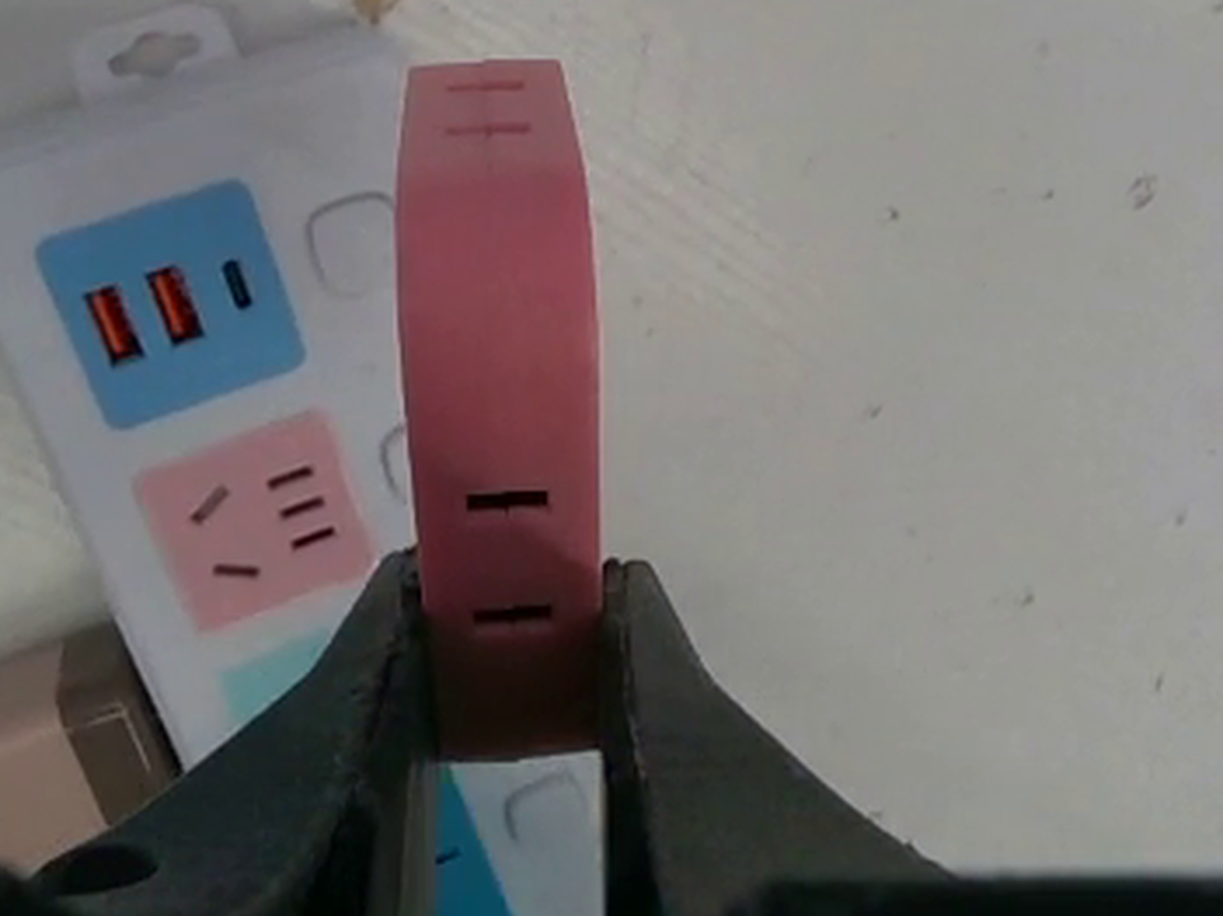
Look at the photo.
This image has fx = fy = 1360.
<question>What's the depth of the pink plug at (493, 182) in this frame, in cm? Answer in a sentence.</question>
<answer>The pink plug at (493, 182) sits 11.9 cm from the camera.</answer>
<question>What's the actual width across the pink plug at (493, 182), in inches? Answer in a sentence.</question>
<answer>The true width of the pink plug at (493, 182) is 0.7 in.</answer>
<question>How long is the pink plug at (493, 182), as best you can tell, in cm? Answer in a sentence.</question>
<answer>End to end, the pink plug at (493, 182) spans about 6.9 cm.</answer>
